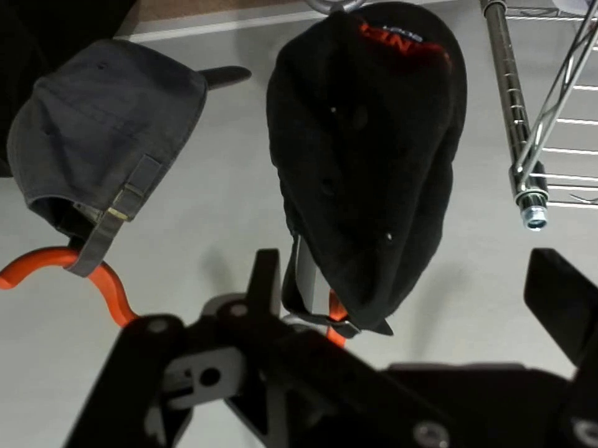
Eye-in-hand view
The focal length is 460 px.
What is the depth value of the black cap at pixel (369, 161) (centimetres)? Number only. 25.6
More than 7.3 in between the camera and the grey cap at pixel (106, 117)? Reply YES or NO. YES
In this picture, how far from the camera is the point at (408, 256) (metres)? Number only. 0.256
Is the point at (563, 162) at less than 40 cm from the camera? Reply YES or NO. NO
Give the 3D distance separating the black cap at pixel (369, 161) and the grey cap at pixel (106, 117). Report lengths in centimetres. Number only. 23.4
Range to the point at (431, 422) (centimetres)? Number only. 7.1
